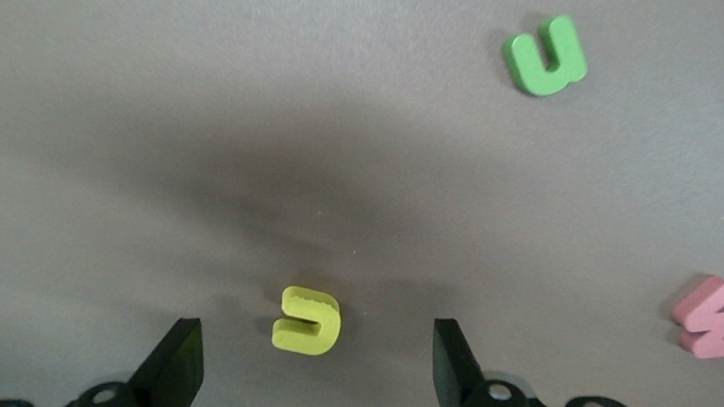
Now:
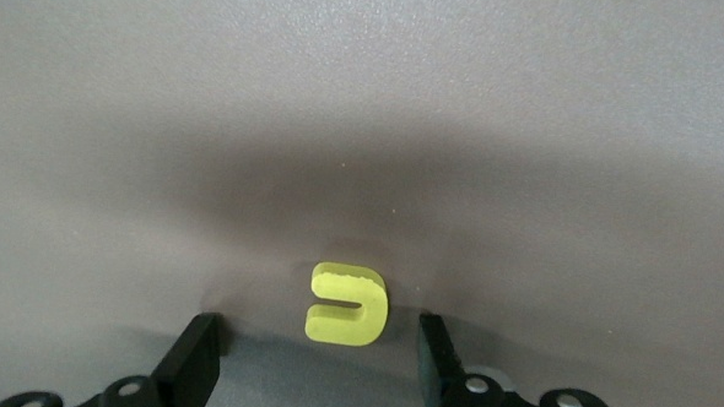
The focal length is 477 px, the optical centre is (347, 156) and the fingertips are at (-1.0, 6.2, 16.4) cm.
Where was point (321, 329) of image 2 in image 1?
[285, 340]
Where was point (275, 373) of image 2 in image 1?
[242, 370]
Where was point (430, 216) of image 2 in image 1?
[382, 259]
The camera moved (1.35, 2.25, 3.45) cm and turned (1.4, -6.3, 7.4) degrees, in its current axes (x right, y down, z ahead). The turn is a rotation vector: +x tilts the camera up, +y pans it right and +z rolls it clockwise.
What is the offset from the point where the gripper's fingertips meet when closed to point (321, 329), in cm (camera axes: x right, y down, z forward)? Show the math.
Same point in image 1: (285, 340)
Lens distortion: small
Corrected for the turn = (285, 340) rotated by (-1.4, 6.3, -7.4) degrees = (362, 356)
Shift in x = 362 - 321 = 41 px
Pixels from centre = 362 - 347 = 15 px
Depth = (focal length × move right - pixels from centre × move ahead) / shift = (477 × 1.35 - 15 × 3.45) / 41 = (643.95 - 51.75) / 41 = 592.2 / 41 = 14.4 cm
Right of the camera = (x - centre x) × depth / focal length = (321 - 347) × 14.4 / 477 = -0.8 cm
Down from the camera = (y - centre y) × depth / focal length = (329 - 156) × 14.4 / 477 = 5.2 cm
Offset = (right, down, depth) - fingertips = (-0.8, 5.2, 14.4) - (-1.0, 6.2, 16.4) = (0.2, -1.0, -2.0) cm
Between the fingers? maybe
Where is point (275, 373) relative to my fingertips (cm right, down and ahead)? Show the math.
Same point in image 1: (242, 370)
Lens distortion: small
Corrected for the turn = (242, 370) rotated by (-1.4, 6.3, -7.4) degrees = (324, 389)
Shift in x = 324 - 275 = 49 px
Pixels from centre = 324 - 347 = -23 px
Depth = (focal length × move right - pixels from centre × move ahead) / shift = (477 × 1.35 - (-23) × 3.45) / 49 = (643.95 - (-79.35)) / 49 = 723.3 / 49 = 14.8 cm
Right of the camera = (x - centre x) × depth / focal length = (275 - 347) × 14.8 / 477 = -2.2 cm
Down from the camera = (y - centre y) × depth / focal length = (373 - 156) × 14.8 / 477 = 6.7 cm
Offset = (right, down, depth) - fingertips = (-2.2, 6.7, 14.8) - (-1.0, 6.2, 16.4) = (-1.2, 0.5, -1.6) cm
Between the fingers? yes
